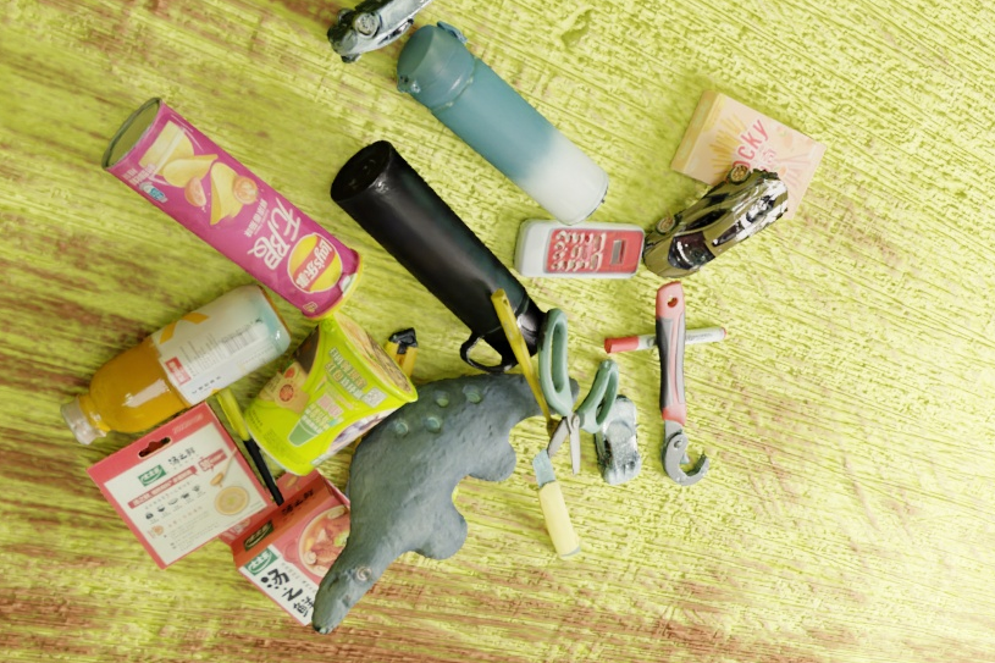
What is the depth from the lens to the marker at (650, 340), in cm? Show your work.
Edge pixels: (604, 346), (725, 333)
Real size across the line of sight ≈ 12.8 cm
Size in pixels = √((725 - 604)² + (346 - 333)²) = 122 px
Focal length ≈ 1120 px
Depth = focal length × real size / size in pixels = 1120 × 12.8 / 122 = 117.5 cm
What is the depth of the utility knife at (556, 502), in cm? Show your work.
Edge pixels: (535, 454), (571, 556)
Real size across the line of sight ≈ 11.2 cm
Size in pixels = √((571 - 535)² + (556 - 454)²) = 108 px
Depth = focal length × real size / size in pixels = 1120 × 11.2 / 108 = 116.1 cm
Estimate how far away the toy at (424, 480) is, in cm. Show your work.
Edge pixels: (495, 374), (318, 632)
Real size across the line of sight ≈ 29.2 cm
Size in pixels = √((495 - 318)² + (632 - 374)²) = 313 px
Depth = focal length × real size / size in pixels = 1120 × 29.2 / 313 = 104.5 cm
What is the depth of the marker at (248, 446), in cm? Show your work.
Edge pixels: (221, 389), (278, 506)
Real size across the line of sight ≈ 11.6 cm
Size in pixels = √((278 - 221)² + (506 - 389)²) = 130 px
Depth = focal length × real size / size in pixels = 1120 × 11.6 / 130 = 99.9 cm
